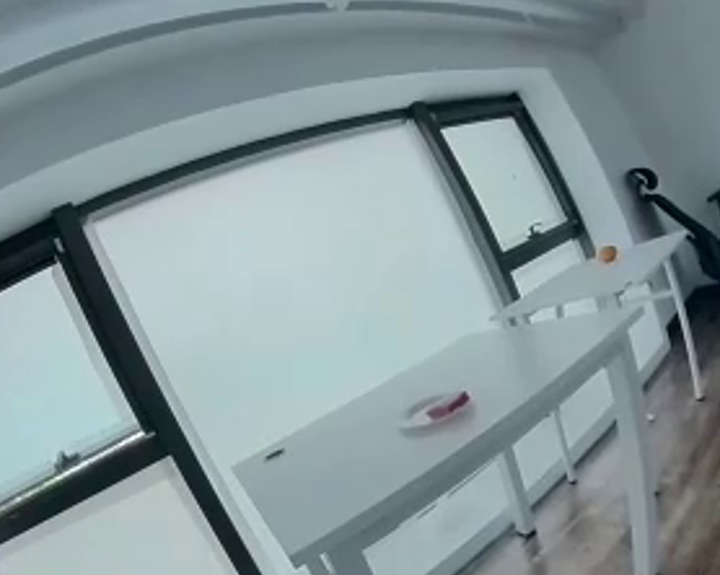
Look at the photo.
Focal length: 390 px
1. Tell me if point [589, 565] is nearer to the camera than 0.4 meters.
No.
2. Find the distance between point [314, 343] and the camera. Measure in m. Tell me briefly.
Approximately 1.51 meters.
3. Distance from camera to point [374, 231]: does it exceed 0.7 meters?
Yes.
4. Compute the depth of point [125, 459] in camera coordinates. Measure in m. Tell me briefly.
Looks like 1.02 meters.
